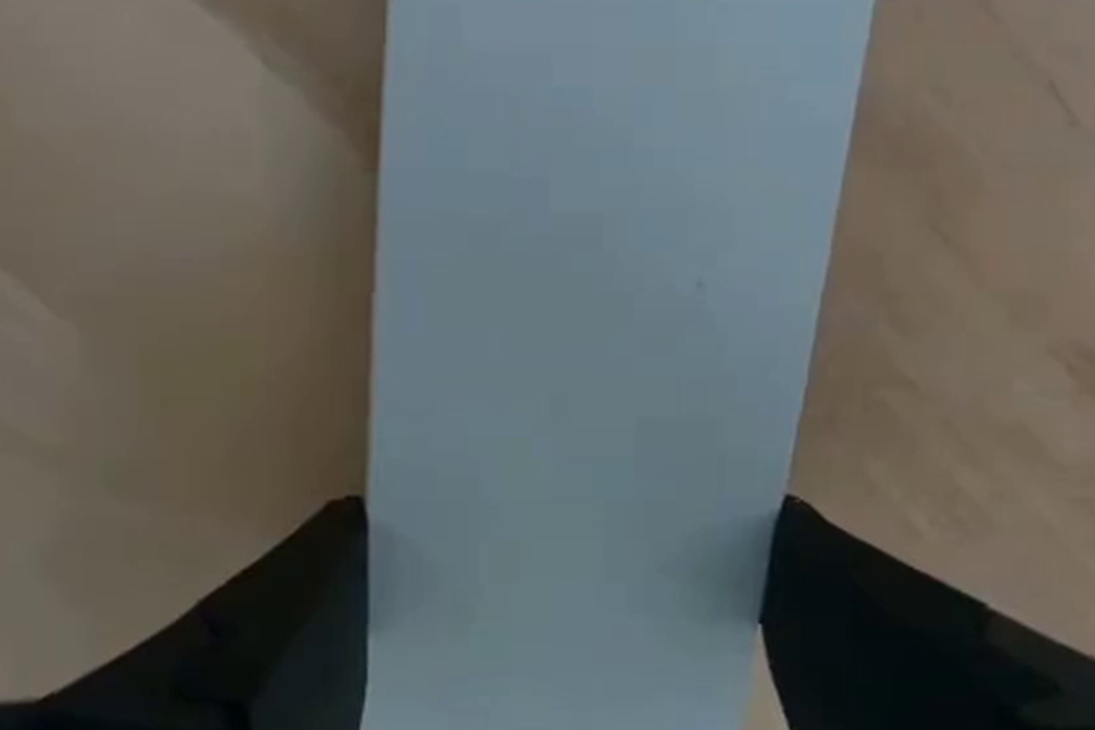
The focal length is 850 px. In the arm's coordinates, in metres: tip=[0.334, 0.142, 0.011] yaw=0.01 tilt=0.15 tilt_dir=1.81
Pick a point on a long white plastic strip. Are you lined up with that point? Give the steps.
Long white plastic strip: at (627, 53)
Going straight down, the gripper lands at: (554, 532)
Offset right in the image ≈ 0.006 m
Offset up in the image ≈ 0.056 m
Image right, in the arm's axes = (cos(yaw), sin(yaw)) = (cos(0.01), sin(0.01)) = (1.000, 0.010)
Image up, in the arm's axes = (-sin(yaw), cos(yaw)) = (-0.010, 1.000)
Move = offset right × image right + offset up × image up = 0.006 × (1.000, 0.010) + 0.056 × (-0.010, 1.000) = (0.005, 0.056) m
Goal = tip + move = (0.334, 0.142) + (0.005, 0.056) = (0.339, 0.198) m
Distance to move = √(0.005² + 0.056²) = 0.056 m
Lined up (within 0.02 m)? 0.056 ≥ 0.02, so no
